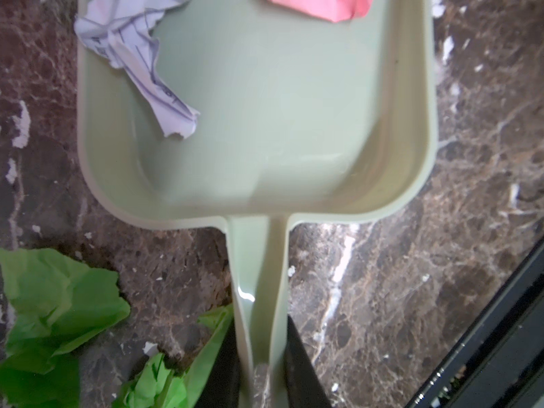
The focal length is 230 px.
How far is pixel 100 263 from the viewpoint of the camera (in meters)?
0.12

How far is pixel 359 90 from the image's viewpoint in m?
0.10

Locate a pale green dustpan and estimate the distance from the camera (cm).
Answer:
(277, 123), 9.8 cm

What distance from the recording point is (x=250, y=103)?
3.84 inches

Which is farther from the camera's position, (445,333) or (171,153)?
(445,333)

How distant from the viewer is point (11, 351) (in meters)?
0.11

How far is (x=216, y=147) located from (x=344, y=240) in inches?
3.01

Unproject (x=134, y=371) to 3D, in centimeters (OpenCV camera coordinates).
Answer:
(-8.0, 9.0, 13.2)

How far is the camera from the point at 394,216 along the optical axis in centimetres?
11.8

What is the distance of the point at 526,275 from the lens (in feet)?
0.41

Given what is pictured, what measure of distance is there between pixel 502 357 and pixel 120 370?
215 millimetres

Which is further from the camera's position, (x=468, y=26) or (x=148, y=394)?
(x=148, y=394)

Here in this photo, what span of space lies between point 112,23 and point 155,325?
0.13 m

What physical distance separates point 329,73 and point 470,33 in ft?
0.22

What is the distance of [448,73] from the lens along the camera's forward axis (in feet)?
0.35

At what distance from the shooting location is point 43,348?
10.9cm

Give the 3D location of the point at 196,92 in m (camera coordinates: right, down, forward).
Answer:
(-0.033, -0.045, 0.096)

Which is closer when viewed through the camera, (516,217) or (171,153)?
(171,153)
